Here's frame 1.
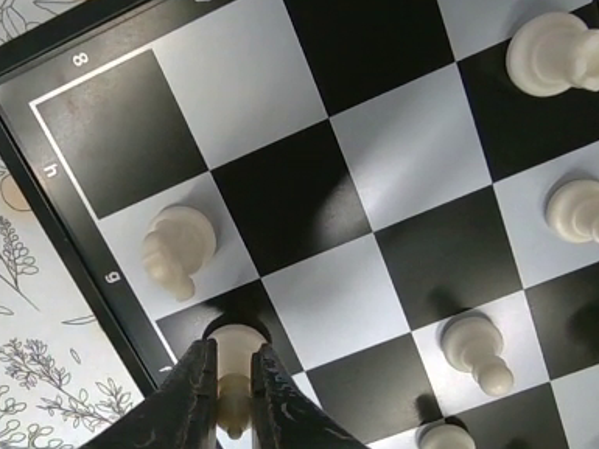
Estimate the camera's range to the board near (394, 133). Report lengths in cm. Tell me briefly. Roughly 15.1 cm from the viewpoint.
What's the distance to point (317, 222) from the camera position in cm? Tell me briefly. Maybe 15.7 cm.
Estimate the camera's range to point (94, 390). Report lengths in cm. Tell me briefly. Depth: 18.6 cm.
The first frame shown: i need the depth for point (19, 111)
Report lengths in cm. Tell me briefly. About 14.2 cm.
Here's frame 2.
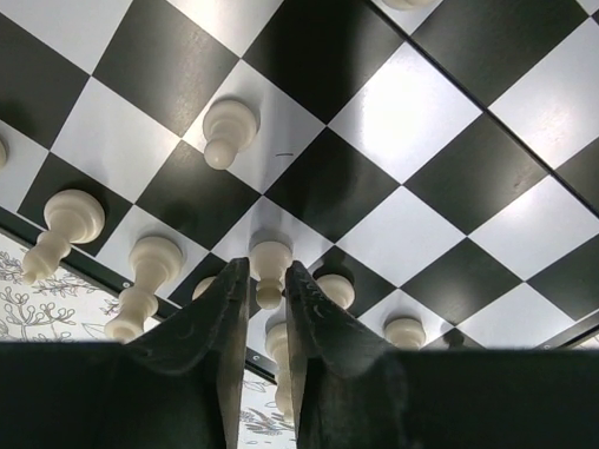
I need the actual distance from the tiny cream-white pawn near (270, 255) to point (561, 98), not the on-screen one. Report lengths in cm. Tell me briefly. About 9.8 cm.
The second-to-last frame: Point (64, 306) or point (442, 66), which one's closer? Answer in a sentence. Point (442, 66) is closer to the camera.
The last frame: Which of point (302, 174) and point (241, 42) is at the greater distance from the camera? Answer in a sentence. My answer is point (302, 174).
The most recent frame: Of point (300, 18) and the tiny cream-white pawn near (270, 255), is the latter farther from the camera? yes
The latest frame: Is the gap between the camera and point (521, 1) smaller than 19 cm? yes
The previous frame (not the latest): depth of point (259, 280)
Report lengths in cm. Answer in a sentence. Point (259, 280) sits about 16.0 cm away.
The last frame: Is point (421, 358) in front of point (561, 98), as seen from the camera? yes
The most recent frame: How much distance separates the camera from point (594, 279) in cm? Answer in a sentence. Point (594, 279) sits about 16.9 cm away.
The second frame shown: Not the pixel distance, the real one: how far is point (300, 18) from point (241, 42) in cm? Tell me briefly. Roughly 1.7 cm.
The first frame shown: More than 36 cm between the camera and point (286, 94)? no
